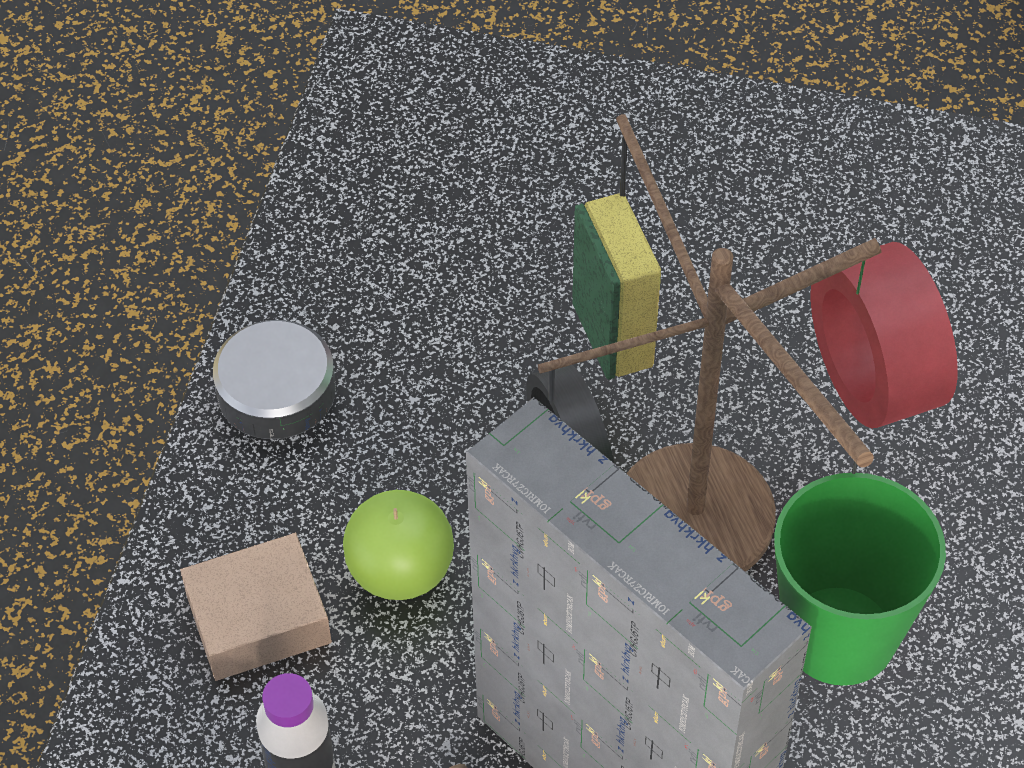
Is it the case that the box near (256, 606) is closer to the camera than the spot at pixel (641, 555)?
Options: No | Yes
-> No
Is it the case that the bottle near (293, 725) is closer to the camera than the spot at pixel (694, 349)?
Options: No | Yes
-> Yes
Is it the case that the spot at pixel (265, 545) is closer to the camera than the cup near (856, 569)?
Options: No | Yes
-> No
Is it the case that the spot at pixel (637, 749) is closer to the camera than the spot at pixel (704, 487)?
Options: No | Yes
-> Yes
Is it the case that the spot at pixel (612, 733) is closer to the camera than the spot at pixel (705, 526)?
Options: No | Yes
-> Yes
